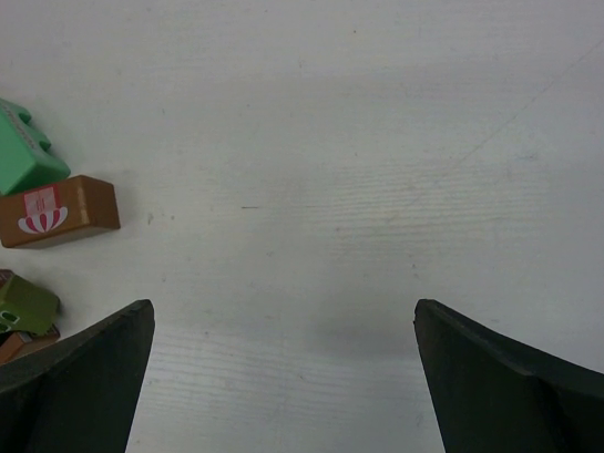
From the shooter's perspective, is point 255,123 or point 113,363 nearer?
point 113,363

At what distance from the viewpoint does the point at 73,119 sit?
27.1 cm

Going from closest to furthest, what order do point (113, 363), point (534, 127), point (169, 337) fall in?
1. point (113, 363)
2. point (534, 127)
3. point (169, 337)

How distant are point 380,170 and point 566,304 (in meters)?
0.113

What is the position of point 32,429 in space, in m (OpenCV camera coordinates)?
(-0.050, 0.037, 0.076)

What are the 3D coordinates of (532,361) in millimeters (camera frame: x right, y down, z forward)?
(47, 28, 89)

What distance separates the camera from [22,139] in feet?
0.809

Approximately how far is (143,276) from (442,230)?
171 millimetres

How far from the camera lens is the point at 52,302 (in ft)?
0.841

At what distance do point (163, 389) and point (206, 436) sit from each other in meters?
0.037

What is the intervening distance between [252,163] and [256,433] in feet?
0.494

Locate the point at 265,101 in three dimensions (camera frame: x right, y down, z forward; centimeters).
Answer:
(-2.1, -7.0, 24.9)

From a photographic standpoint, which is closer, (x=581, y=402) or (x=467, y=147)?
(x=581, y=402)

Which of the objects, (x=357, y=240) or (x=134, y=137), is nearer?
(x=357, y=240)

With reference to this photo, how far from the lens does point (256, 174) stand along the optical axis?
247 mm

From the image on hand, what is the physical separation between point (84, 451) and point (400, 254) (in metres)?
0.172

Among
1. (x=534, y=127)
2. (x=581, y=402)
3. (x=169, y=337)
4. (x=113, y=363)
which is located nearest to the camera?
(x=581, y=402)

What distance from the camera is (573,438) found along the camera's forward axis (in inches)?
2.66

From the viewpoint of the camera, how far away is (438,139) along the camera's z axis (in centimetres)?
23.0

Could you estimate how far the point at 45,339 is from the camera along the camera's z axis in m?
0.249

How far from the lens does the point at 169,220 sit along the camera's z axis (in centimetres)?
25.4

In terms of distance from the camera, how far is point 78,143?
26.9 centimetres

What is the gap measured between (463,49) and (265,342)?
0.188 m
